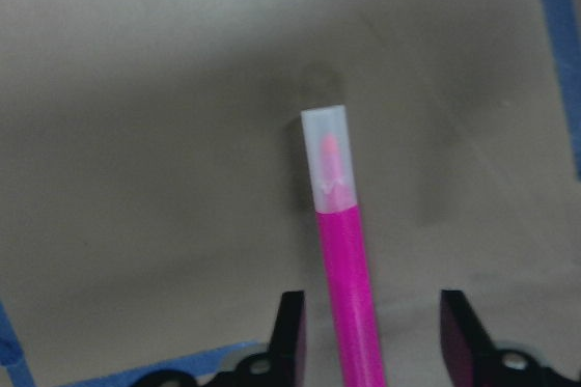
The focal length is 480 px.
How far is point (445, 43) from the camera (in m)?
0.167
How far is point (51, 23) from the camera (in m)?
0.176
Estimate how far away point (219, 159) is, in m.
0.180
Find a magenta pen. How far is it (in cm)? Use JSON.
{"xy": [326, 130], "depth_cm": 16.7}
